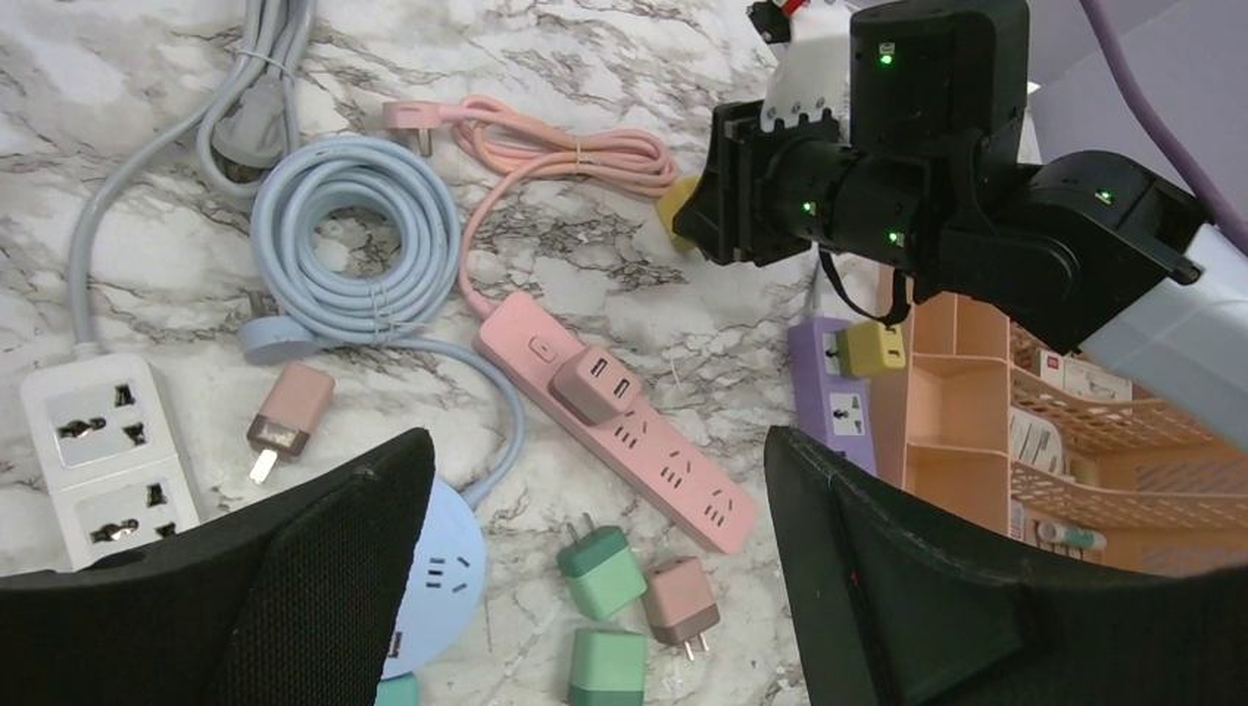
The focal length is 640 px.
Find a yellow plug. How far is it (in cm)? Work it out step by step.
Pixel: (869, 341)
Edge pixels: (838, 356), (902, 340)
Size in the image = √((902 − 838)² + (356 − 340)²) = 66 px
Physical size ≈ 5.0 cm
Depth = focal length × physical size ÷ size in the image = 640 × 5.0 ÷ 66 = 48.5 cm
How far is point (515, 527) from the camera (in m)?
0.397
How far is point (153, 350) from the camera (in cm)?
33.1
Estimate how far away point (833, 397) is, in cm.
50.5
